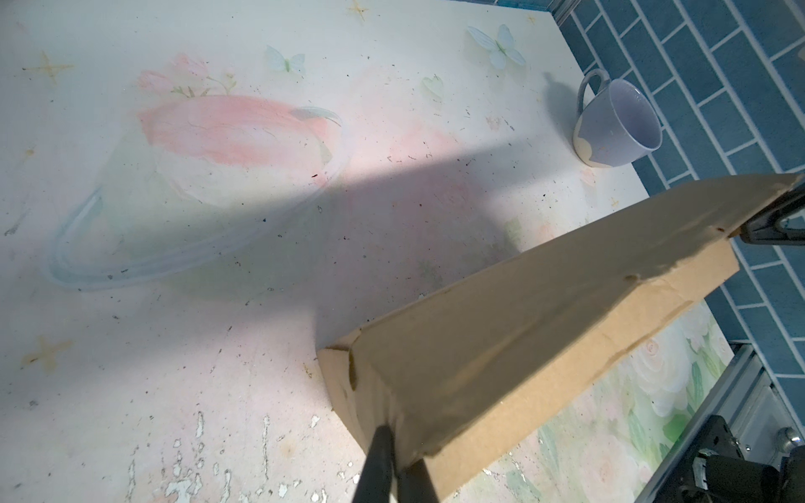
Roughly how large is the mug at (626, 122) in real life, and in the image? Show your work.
Real span ≈ 12.5 cm
Endpoints: (578, 115), (660, 127)
Span in pixels = sqrt((660 - 578)^2 + (127 - 115)^2) = 83 px
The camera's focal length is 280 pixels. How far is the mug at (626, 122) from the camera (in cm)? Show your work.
Depth = focal length * real span / span in pixels = 280 * 12.5 / 83 = 42.2 cm
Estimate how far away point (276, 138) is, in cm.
29.0
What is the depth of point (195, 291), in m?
0.230
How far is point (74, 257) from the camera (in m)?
0.208
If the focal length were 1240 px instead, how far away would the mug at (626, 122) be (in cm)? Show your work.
Depth = focal length * real span / span in pixels = 1240 * 12.5 / 83 = 186.7 cm
